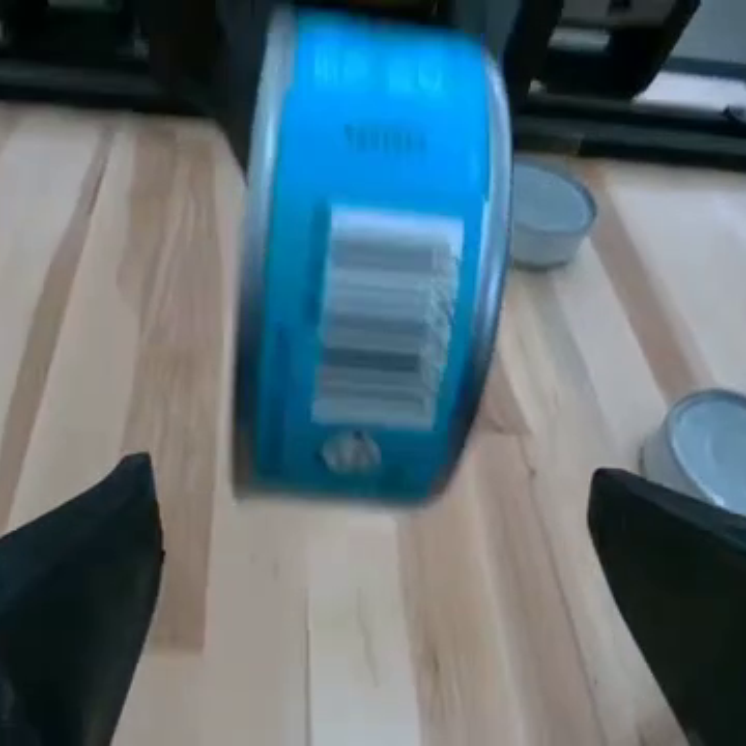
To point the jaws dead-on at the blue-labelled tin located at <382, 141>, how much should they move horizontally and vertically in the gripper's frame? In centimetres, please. left 0.2, then up 5.3
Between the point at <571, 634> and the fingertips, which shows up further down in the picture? the point at <571, 634>
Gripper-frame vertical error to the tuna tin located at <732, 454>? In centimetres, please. down 10.2
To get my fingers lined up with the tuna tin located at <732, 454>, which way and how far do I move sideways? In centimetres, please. right 19.8
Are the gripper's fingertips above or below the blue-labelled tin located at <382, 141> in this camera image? below
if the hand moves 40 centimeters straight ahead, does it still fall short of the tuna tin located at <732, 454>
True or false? false
